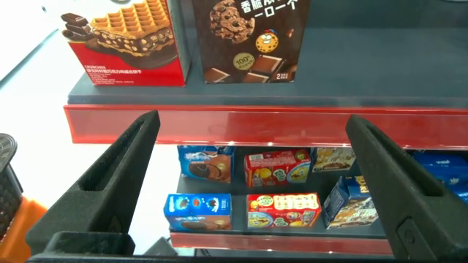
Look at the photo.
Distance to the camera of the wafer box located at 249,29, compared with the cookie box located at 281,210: closer.
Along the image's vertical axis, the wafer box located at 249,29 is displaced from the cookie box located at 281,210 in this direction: up.
